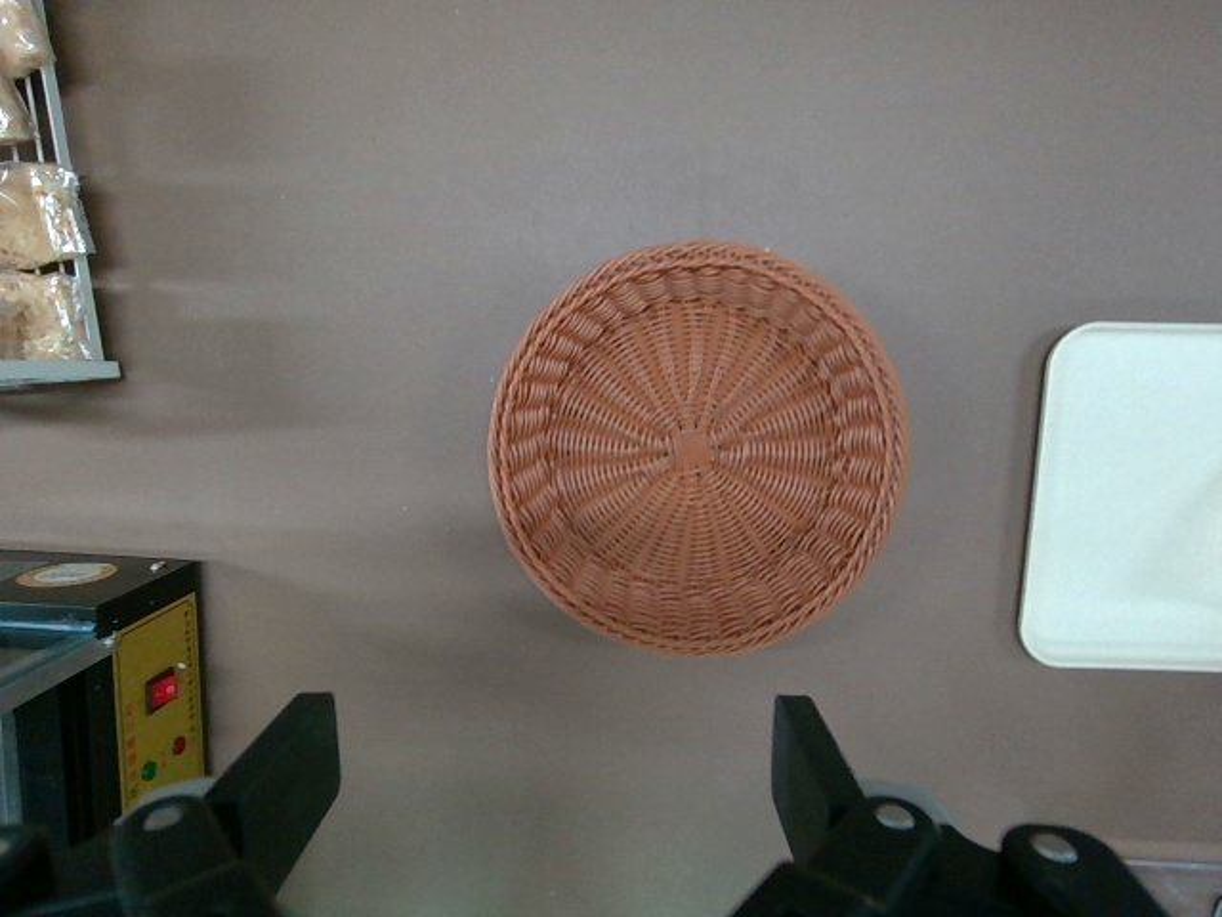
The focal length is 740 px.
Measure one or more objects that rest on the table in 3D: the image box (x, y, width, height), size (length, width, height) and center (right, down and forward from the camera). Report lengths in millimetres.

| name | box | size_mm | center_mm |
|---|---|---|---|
| brown wicker basket | [489, 241, 418, 414] | [283, 282, 57] | [62, -4, 544] |

